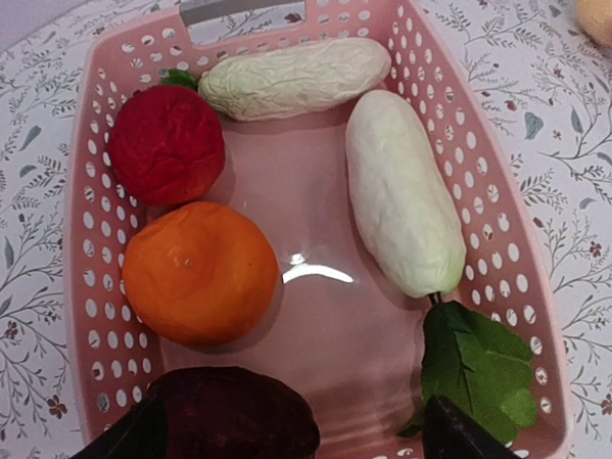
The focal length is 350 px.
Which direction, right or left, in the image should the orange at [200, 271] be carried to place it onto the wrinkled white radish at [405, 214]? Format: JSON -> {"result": "right"}
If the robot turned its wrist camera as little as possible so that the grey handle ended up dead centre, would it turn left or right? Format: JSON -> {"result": "left"}
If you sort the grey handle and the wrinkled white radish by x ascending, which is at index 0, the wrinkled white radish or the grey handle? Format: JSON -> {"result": "the grey handle"}
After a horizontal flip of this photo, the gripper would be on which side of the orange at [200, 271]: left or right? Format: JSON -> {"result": "left"}
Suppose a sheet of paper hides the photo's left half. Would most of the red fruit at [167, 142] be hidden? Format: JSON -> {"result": "yes"}
